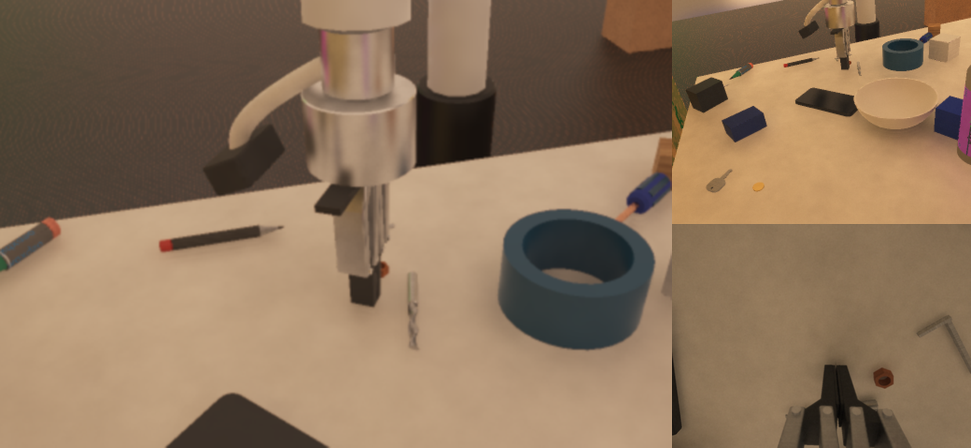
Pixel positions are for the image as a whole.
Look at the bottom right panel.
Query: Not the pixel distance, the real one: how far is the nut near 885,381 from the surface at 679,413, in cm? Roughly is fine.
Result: about 19 centimeters
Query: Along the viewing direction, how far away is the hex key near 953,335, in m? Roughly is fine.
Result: about 0.10 meters
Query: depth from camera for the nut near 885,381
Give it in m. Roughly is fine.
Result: about 0.12 meters
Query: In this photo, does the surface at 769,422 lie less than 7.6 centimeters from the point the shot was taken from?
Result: no
